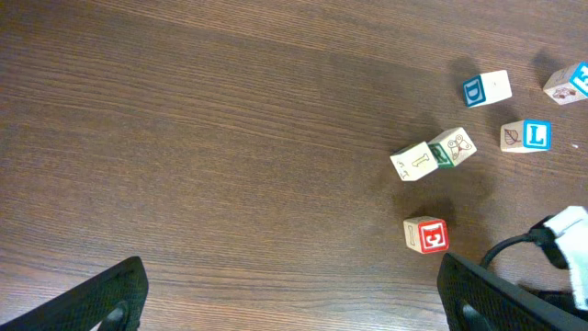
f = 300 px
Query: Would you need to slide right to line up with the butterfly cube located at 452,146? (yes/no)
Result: Yes.
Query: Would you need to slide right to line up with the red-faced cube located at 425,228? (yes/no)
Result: Yes.
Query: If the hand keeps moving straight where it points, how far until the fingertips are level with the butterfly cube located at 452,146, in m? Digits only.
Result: 0.211
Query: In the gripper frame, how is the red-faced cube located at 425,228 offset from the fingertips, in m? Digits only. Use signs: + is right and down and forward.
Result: [0.131, 0.113, 0.168]
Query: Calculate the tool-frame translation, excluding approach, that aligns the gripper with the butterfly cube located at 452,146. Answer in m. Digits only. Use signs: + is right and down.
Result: [0.161, 0.043]
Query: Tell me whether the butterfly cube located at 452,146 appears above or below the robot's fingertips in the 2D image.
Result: Above.
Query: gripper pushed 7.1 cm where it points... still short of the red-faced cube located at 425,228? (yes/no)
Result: Yes.
